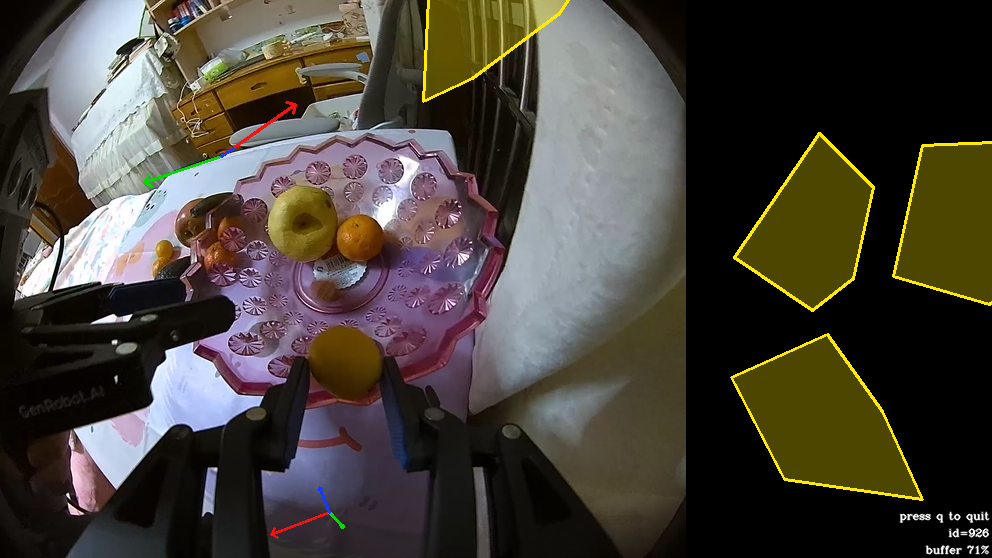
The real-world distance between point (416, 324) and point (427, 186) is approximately 0.138 m.
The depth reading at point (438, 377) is 0.194 m.
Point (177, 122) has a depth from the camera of 1.034 m.
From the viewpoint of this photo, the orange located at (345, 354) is 0.104 m away.
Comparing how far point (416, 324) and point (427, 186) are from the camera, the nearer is point (416, 324).
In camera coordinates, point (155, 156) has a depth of 1.149 m.
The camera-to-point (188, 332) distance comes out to 0.096 m.
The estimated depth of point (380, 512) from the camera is 0.152 m.
